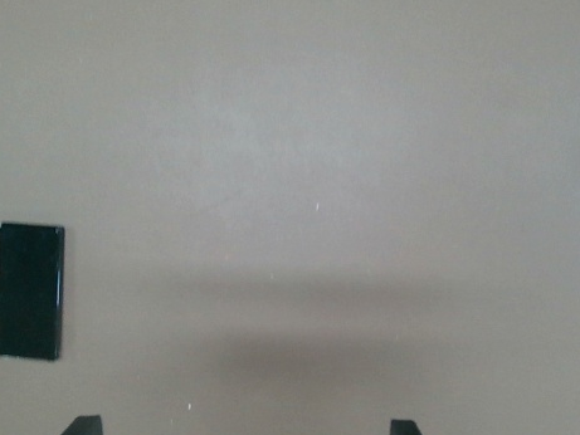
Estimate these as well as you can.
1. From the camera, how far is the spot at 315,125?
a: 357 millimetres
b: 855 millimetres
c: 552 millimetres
c
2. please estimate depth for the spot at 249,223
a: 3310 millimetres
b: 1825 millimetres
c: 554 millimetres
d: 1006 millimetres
c
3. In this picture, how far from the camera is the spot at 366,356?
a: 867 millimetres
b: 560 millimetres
b
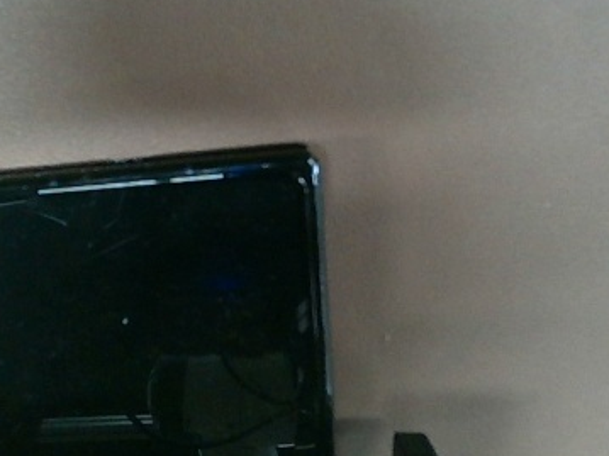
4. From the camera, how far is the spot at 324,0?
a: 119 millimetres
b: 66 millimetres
a
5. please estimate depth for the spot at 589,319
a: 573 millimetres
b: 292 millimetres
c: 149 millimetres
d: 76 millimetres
c
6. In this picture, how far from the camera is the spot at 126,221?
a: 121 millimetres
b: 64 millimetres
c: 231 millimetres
a
